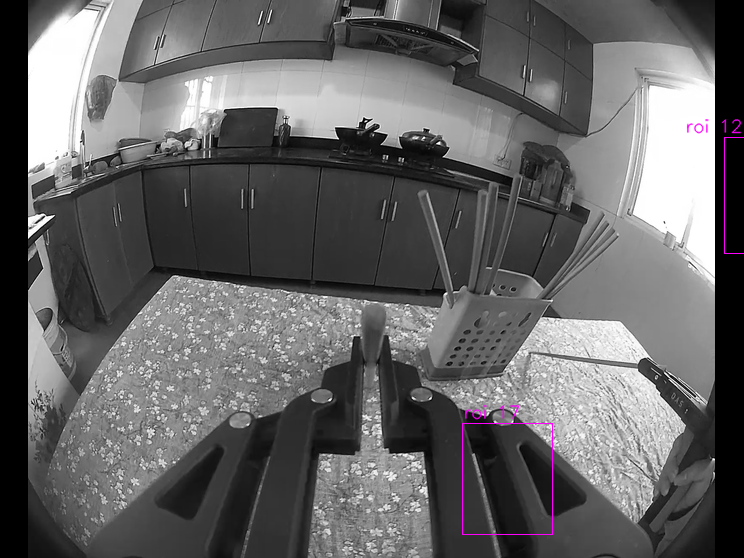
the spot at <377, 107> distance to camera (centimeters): 155
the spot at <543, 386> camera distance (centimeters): 33
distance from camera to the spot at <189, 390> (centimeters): 24
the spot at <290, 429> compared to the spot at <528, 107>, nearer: spot at <290, 429>
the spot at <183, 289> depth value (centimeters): 38
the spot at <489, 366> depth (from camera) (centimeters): 33
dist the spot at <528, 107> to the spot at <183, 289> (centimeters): 224
